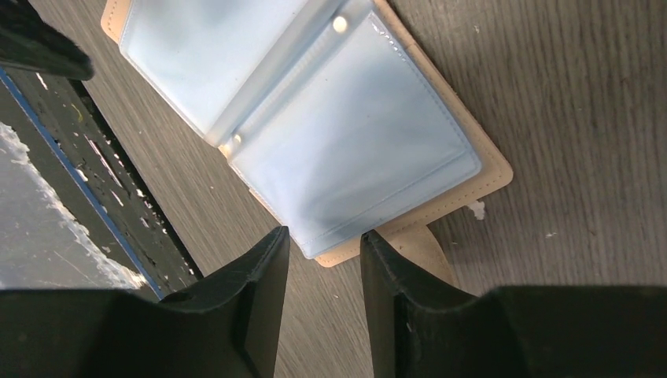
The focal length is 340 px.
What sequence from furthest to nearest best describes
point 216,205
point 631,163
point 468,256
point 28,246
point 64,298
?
1. point 28,246
2. point 216,205
3. point 468,256
4. point 631,163
5. point 64,298

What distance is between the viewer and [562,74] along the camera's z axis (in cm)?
9.8

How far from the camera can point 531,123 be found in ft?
0.354

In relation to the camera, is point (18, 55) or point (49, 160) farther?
point (49, 160)

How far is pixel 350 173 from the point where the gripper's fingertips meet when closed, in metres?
0.032

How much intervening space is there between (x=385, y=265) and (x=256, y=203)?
0.102 meters

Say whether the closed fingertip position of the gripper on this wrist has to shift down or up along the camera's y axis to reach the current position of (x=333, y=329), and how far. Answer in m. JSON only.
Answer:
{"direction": "down", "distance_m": 0.066}

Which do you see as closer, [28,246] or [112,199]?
[112,199]

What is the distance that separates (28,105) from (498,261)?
29.6cm

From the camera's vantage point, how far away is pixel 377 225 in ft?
0.457

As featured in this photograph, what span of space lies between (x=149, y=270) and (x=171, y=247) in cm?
5.3

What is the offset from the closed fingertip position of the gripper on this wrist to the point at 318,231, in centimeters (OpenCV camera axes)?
(-0.2, -0.1, 0.6)

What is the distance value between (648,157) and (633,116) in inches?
0.54

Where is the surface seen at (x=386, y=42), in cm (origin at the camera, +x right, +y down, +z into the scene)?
(1.8, -4.8, 10.9)

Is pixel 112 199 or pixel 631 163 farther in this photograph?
pixel 112 199

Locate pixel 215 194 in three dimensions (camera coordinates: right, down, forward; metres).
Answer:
(-0.065, 0.001, 0.193)

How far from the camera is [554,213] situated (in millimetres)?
119

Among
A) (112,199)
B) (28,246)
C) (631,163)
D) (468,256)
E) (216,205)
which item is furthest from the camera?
(28,246)

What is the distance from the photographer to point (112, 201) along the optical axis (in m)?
0.245

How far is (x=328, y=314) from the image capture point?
0.204 meters

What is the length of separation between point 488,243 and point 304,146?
0.274 ft

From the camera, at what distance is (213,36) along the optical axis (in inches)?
5.07

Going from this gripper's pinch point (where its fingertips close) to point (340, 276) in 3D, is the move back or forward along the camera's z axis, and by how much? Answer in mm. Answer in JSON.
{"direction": "forward", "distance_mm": 33}

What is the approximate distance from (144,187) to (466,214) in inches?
7.71

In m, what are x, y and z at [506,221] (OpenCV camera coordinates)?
(0.067, 0.011, 0.128)

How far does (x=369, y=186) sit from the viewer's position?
0.436 feet

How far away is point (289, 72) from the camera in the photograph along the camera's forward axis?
0.126m
